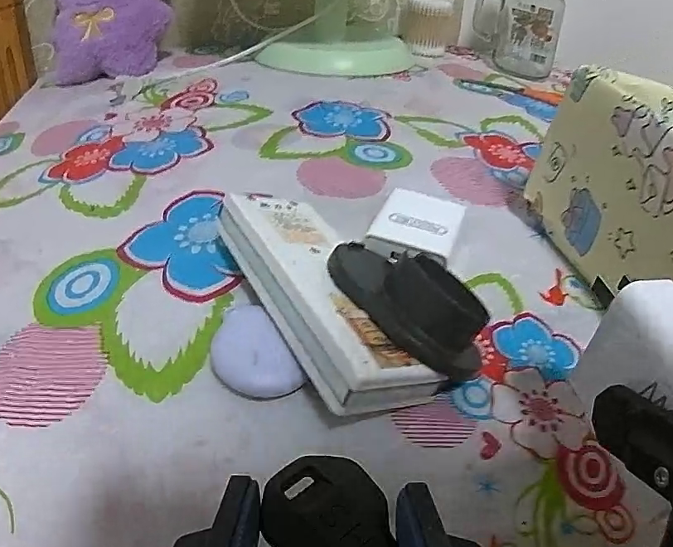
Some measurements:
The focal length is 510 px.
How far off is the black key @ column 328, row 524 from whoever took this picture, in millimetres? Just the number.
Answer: 108
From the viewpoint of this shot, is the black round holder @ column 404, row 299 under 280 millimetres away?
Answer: yes
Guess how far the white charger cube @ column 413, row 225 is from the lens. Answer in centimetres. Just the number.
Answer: 23
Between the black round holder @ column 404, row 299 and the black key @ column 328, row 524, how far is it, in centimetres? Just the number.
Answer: 8
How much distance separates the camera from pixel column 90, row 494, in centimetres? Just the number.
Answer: 14
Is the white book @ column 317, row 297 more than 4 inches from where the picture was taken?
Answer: yes
